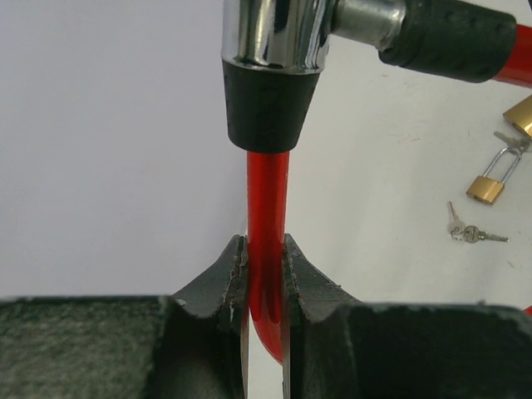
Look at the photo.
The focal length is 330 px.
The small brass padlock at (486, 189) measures 25 millimeters across.
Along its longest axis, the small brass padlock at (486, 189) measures 78 millimeters.
